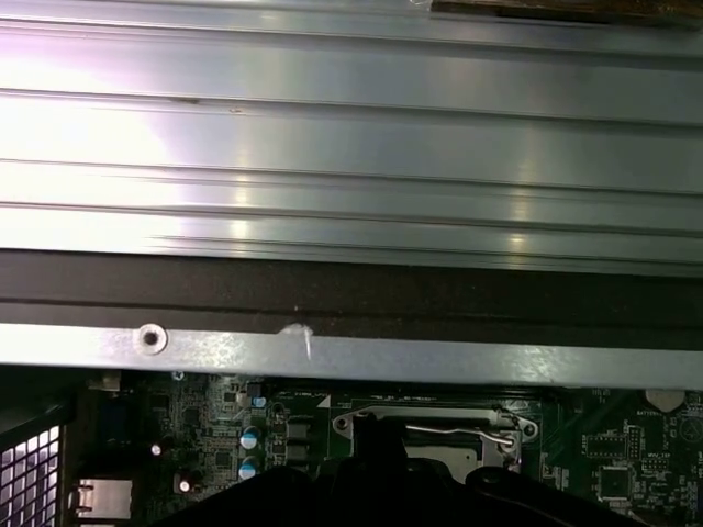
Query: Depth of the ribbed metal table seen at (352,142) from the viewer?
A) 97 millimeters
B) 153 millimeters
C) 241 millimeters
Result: C
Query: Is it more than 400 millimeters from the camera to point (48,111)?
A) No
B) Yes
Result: A
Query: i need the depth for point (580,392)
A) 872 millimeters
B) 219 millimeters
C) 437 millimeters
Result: B
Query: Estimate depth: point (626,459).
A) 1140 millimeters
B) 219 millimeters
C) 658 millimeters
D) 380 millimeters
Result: B
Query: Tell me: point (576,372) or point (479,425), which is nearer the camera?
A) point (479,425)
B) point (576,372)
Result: B
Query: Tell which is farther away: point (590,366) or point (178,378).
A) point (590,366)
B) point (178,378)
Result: B
